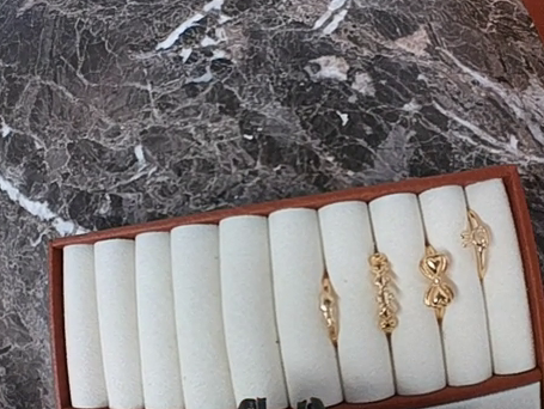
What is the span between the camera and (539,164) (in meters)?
0.124

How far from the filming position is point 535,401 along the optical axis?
0.086 m

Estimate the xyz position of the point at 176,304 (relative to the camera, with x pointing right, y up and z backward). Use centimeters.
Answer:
(-2.8, -2.9, -11.7)

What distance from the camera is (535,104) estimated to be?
12.9 cm

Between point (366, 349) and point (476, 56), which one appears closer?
point (366, 349)

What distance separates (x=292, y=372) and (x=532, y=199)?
98mm

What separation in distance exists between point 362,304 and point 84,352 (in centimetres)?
9.0

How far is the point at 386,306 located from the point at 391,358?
15 mm

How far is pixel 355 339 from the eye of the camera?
4.09 inches

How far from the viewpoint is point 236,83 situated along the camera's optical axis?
15.8cm

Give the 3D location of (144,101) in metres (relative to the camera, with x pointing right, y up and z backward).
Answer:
(-0.055, 0.044, -0.167)

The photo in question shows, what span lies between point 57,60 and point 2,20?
0.291 feet

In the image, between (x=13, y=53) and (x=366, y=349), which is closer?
(x=366, y=349)

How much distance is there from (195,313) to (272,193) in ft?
0.166

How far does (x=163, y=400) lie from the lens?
11.0 centimetres

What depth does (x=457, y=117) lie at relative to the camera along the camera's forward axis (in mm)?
135

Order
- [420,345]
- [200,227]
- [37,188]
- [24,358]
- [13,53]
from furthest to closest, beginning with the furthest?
[13,53], [37,188], [24,358], [200,227], [420,345]

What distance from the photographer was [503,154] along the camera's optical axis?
0.128m

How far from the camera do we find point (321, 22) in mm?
158

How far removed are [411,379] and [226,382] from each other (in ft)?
0.167

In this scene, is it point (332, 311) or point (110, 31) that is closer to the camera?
point (332, 311)

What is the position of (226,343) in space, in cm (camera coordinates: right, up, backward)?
(-1.3, -3.9, -11.1)

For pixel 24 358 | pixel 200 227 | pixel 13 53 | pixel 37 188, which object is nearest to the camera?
pixel 200 227
